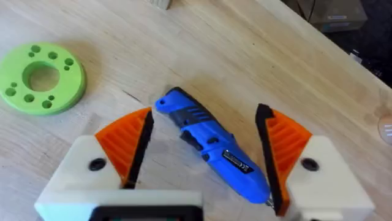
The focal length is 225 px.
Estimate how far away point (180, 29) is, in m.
0.375
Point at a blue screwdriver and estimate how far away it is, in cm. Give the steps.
Position in the image: (211, 150)
Opposite edges: (165, 95), (269, 198)
Span in pixels = √((269 - 165)² + (198 - 95)²) = 146 px
Actual span ≈ 19.8 cm
Distance = focal length · actual span / span in pixels = 225 · 19.8 / 146 = 30.5 cm
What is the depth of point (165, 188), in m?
0.308
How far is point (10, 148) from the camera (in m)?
0.264
